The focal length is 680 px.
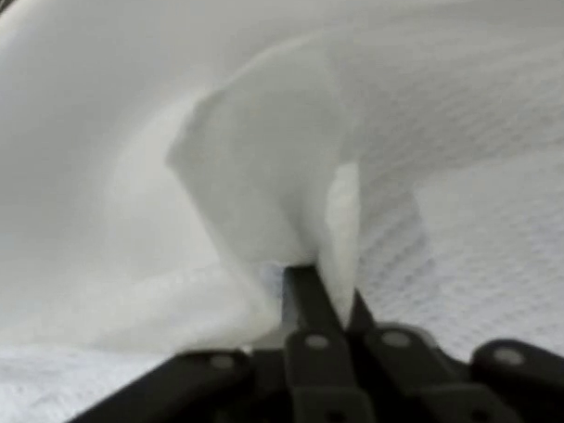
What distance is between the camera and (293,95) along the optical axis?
0.556ft

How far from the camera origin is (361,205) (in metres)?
0.17

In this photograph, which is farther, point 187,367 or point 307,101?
point 307,101

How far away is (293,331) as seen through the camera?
0.13 metres

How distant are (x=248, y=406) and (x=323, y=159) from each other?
0.07 meters

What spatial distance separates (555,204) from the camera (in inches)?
6.83

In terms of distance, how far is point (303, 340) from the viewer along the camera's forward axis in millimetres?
128

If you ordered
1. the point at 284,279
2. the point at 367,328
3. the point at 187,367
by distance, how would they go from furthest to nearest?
the point at 284,279
the point at 367,328
the point at 187,367

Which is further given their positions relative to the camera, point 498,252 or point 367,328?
point 498,252

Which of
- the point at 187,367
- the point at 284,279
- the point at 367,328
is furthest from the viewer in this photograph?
the point at 284,279

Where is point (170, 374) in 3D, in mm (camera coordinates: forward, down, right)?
(113, 28, -19)

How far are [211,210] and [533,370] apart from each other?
83mm

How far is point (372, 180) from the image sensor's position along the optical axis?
0.17 meters

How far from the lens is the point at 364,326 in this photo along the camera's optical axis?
13.9 centimetres

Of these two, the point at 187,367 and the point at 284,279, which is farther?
the point at 284,279

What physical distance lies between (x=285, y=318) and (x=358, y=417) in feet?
0.20

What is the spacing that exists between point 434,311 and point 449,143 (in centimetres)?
4.1

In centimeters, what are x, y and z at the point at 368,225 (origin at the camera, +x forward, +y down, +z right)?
(16.8, 0.4, 2.0)

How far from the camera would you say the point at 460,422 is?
0.10m

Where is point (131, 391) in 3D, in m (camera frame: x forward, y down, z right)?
(0.108, 0.029, -0.024)

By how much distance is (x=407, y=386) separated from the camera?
11.3cm

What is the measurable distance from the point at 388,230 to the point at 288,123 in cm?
3.6

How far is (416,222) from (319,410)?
0.08 m
